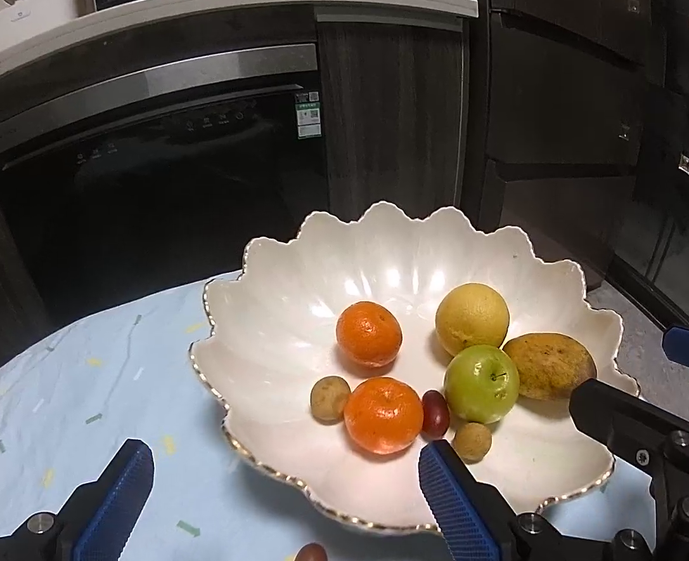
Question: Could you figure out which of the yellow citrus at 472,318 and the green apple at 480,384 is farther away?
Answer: yellow citrus

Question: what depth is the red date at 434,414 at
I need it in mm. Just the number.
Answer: 222

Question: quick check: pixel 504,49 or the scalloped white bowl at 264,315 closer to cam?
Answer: scalloped white bowl at 264,315

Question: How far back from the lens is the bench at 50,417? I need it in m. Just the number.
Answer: 0.226

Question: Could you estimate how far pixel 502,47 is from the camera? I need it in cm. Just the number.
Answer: 63.2

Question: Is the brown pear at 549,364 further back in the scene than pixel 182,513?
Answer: Yes

